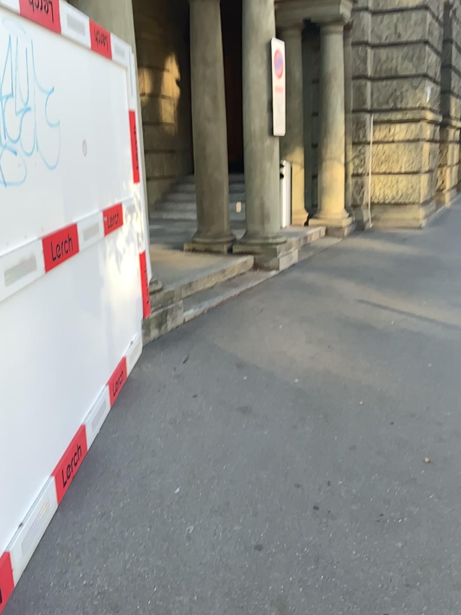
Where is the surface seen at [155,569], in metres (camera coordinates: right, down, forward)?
(-0.27, 0.95, 2.34)

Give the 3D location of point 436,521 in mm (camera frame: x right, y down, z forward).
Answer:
(833, 868, 2587)

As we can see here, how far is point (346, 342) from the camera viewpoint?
4769 mm

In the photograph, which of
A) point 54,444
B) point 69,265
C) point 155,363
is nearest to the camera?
point 54,444

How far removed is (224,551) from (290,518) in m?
0.34

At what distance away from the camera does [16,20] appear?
7.68 feet

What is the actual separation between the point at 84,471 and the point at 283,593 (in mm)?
1241

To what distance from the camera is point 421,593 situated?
7.18ft

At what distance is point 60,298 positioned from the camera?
2899 mm

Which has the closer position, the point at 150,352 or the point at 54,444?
the point at 54,444

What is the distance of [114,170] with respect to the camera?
4.06 meters

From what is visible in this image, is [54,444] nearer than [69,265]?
Yes

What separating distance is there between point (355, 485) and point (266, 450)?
1.72ft

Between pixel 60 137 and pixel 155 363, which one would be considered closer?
pixel 60 137

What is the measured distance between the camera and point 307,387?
3.98m

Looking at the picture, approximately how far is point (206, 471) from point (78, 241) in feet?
4.26

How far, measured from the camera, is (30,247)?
2512 millimetres

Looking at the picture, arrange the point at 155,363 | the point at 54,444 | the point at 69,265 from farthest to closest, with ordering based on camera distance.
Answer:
the point at 155,363, the point at 69,265, the point at 54,444

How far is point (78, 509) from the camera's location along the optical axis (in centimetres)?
273

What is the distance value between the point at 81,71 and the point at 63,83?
336 mm

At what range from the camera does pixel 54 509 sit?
2.72 meters

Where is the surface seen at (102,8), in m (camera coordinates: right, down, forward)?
(-0.91, -2.11, 4.46)

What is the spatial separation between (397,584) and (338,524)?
0.39 m
